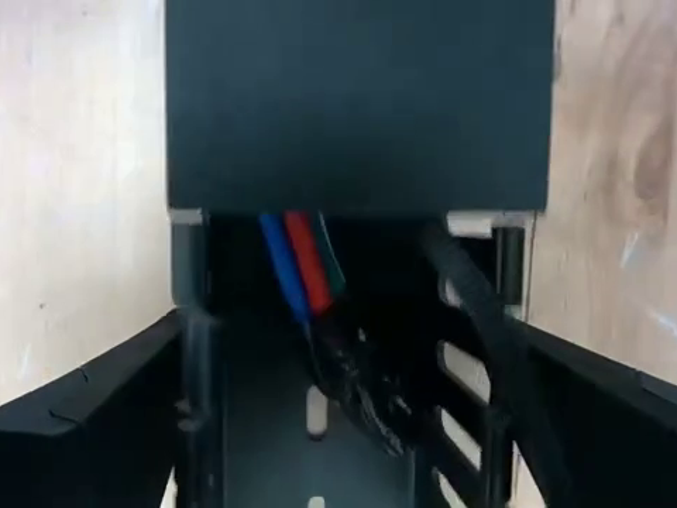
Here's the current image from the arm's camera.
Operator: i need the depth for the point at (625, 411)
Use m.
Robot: 0.069
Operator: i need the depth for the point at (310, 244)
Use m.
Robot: 0.099
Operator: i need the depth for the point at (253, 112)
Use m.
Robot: 0.076
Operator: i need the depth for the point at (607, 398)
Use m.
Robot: 0.072
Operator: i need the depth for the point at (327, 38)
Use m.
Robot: 0.077
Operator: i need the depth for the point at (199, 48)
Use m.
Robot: 0.075
